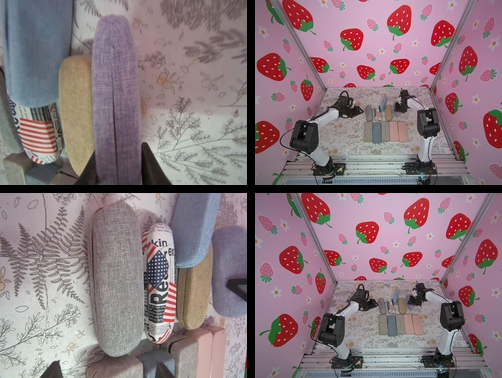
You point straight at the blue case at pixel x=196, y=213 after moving 12.1 cm to the right and 6.7 cm up.
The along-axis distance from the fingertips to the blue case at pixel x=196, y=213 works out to 17.7 cm.
